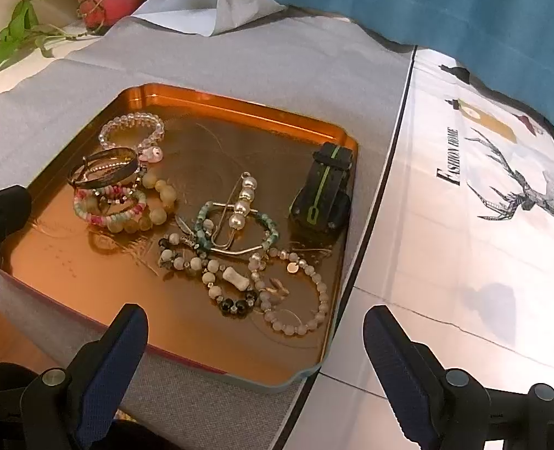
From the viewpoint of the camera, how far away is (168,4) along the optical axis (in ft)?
1.595

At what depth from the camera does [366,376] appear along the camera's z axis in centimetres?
18.6

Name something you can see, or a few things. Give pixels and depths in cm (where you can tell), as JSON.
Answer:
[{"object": "white printed cloth", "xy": [500, 256], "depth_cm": 26.2}, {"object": "pale bead bracelet", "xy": [297, 294]}, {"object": "copper tray", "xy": [44, 251], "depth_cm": 20.6}, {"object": "black-green watch", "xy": [322, 190], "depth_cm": 20.9}, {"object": "clear bead bracelet", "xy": [132, 130]}]

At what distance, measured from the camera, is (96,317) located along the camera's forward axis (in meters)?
0.184

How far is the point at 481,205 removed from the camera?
0.993 ft

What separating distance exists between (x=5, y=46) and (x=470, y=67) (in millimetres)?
846

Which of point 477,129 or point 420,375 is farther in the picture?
point 477,129

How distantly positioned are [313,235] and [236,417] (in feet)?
0.454

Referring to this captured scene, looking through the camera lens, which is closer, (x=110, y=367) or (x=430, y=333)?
(x=110, y=367)

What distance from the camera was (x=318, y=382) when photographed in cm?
18.0

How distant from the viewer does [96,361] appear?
7.4 cm

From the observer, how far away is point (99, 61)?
15.88 inches

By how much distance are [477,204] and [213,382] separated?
0.293 meters

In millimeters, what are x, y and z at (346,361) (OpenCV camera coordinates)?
(43, 82, 191)

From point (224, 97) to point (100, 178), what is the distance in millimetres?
158

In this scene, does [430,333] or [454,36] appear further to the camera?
[454,36]

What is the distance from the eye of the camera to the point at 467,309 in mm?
223

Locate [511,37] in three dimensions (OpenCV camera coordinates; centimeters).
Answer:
(40.1, -30.6, 39.7)
